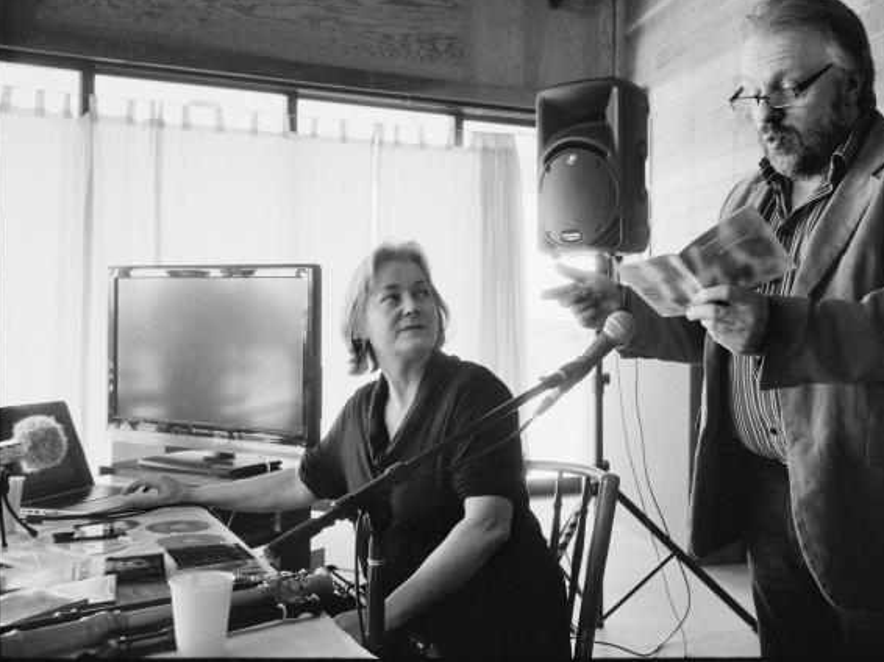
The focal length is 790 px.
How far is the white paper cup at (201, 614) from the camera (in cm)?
91.2
